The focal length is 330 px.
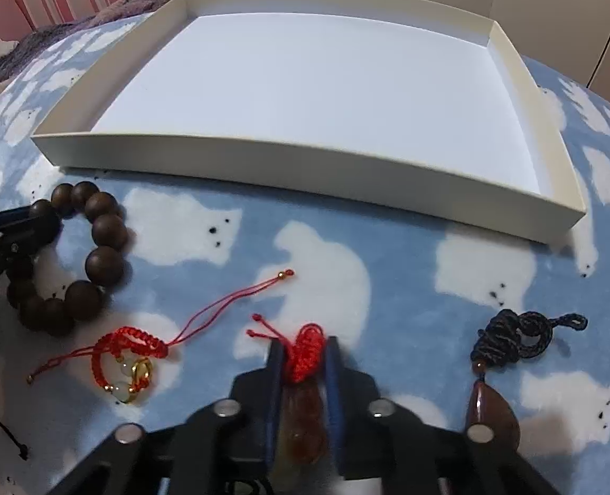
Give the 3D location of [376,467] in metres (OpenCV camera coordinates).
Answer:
(0.017, 0.051, 0.062)

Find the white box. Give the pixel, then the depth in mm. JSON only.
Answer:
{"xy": [301, 163], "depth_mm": 138}

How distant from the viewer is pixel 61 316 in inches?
4.75

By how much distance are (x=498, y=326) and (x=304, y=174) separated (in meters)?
0.11

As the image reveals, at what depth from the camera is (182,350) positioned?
124mm

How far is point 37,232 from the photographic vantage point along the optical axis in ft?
0.48

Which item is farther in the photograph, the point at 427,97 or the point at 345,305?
the point at 427,97

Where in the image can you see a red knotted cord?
[304,356]

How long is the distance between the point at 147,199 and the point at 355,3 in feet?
0.87

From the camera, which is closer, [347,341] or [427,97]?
[347,341]

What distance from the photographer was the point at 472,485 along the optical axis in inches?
1.84

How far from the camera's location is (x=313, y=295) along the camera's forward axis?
13.5 centimetres

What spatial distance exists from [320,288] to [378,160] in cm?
5.9

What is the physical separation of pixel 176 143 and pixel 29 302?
113 millimetres

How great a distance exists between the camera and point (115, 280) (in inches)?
5.34

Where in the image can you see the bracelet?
(106, 261)

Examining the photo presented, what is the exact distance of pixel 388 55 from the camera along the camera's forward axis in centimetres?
22.4

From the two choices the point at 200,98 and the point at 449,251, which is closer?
the point at 449,251

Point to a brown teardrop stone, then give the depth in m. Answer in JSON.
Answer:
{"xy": [491, 411], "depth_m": 0.101}

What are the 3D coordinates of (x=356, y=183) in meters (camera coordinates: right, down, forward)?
(0.023, -0.029, 0.142)

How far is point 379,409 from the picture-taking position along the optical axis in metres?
0.07
